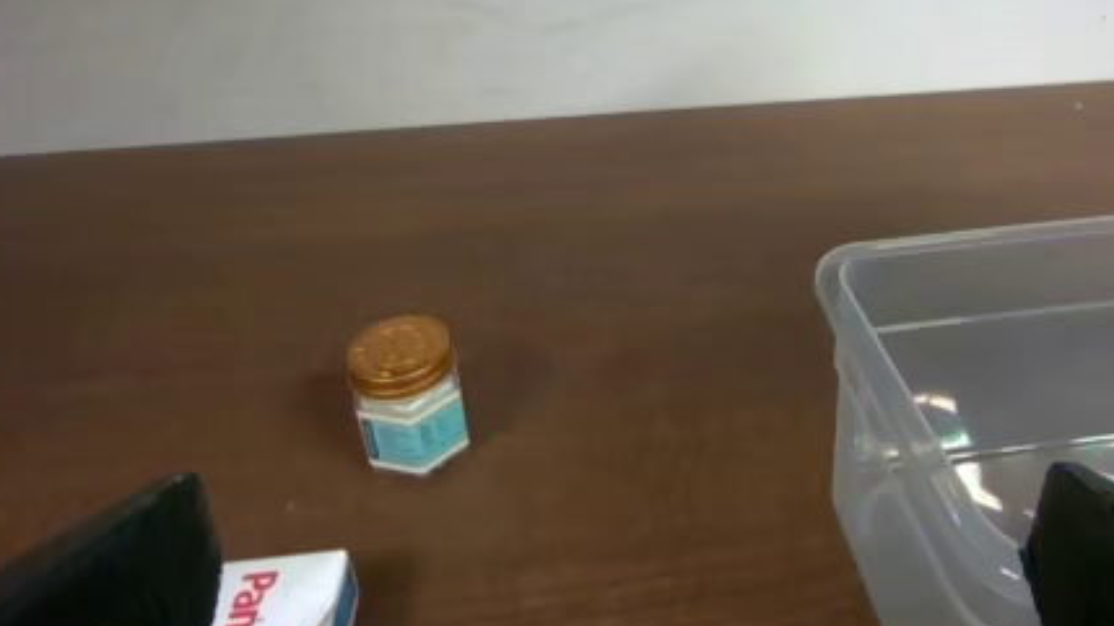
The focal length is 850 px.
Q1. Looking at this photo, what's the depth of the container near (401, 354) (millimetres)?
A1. 311 millimetres

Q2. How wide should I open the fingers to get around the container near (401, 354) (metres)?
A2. 0.037 metres

